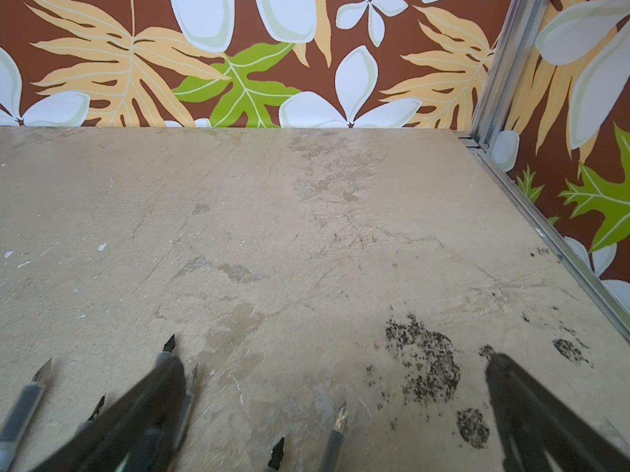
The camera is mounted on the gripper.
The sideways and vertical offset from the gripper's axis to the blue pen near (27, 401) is 16.9 centimetres left and 8.2 centimetres down.
